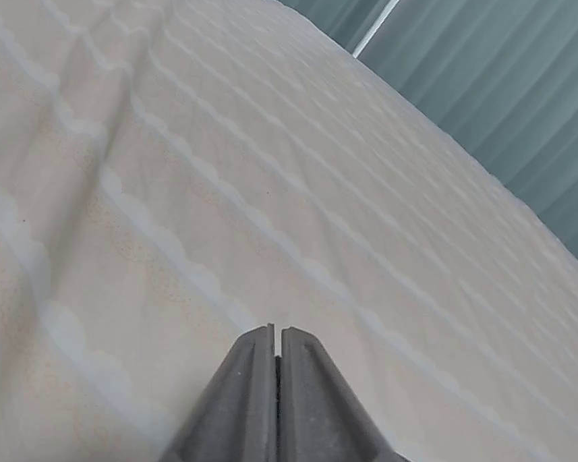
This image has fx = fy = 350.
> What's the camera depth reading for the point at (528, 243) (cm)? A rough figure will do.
74 centimeters
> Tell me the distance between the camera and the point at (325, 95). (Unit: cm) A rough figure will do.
57 centimeters
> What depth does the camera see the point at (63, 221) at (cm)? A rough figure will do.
16 centimeters
